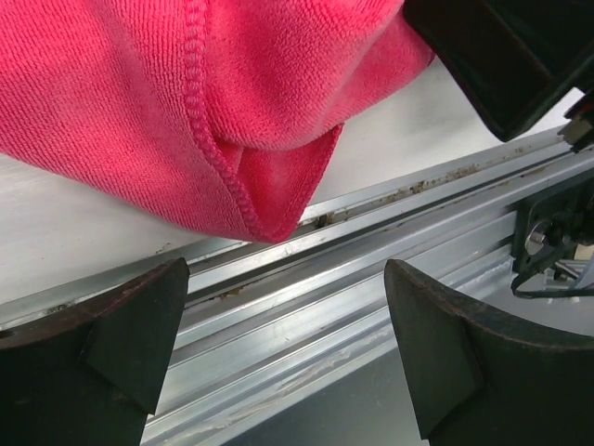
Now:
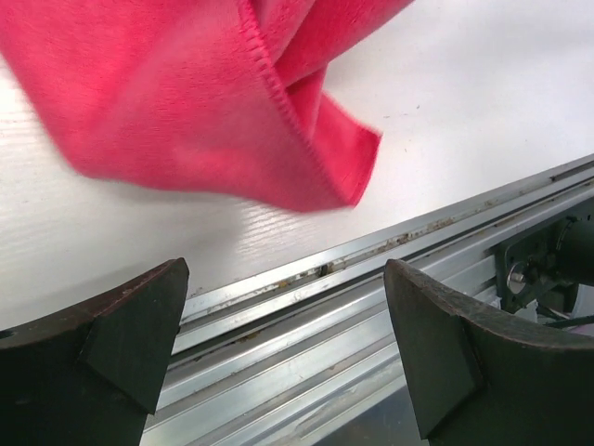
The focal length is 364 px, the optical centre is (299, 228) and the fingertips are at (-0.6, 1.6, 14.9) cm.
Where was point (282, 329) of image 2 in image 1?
[268, 288]
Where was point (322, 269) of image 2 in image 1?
[320, 219]
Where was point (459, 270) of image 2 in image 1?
[477, 226]
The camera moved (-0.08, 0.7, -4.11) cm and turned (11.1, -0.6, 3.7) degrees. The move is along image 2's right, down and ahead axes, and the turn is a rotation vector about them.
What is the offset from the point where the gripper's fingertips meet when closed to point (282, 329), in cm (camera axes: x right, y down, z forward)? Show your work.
Match in image 1: (268, 288)
Lens distortion: small
Without the rotation = (268, 288) rotated by (-11.1, 0.6, -3.7) degrees = (277, 366)
Shift in y = 366 - 329 = 37 px
Pixels from centre = 366 - 228 = 138 px
Depth = (focal length * move down - pixels from centre * move ahead) / shift = (364 * 0.7 - 138 * (-4.11)) / 37 = (254.8 - (-567.18)) / 37 = 821.98 / 37 = 22.2 cm
Right of the camera = (x - centre x) * depth / focal length = (282 - 299) * 22.2 / 364 = -1.0 cm
Down from the camera = (y - centre y) * depth / focal length = (329 - 228) * 22.2 / 364 = 6.2 cm
Offset = (right, down, depth) - fingertips = (-1.0, 6.2, 22.2) - (-0.6, 1.6, 14.9) = (-0.4, 4.6, 7.3) cm
Is that point where the fingertips would close? no
